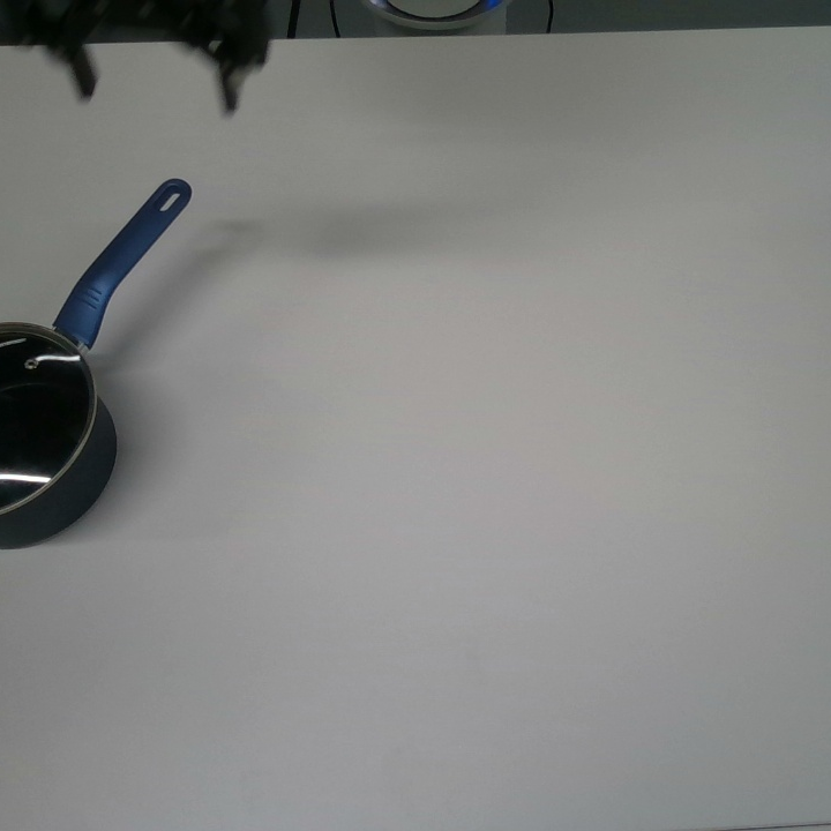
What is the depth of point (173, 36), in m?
0.604
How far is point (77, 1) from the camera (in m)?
0.592
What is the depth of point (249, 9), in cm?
60.7
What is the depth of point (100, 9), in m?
0.585
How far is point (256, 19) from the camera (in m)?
0.616
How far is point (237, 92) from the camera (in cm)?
65.7
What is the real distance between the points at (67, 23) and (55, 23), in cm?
3.3
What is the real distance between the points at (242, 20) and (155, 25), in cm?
5.1
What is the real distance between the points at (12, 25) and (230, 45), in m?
0.125
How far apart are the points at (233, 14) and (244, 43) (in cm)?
2.2
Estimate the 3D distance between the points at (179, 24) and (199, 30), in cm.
1.5
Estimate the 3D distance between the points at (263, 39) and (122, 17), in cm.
8.1
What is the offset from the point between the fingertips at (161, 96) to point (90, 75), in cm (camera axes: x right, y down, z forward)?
-4.3, -1.1, -0.8
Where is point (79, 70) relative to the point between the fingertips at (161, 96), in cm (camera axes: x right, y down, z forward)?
-4.1, -0.7, -2.9
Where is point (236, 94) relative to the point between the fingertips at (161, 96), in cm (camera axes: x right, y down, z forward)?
5.3, 0.3, -1.5
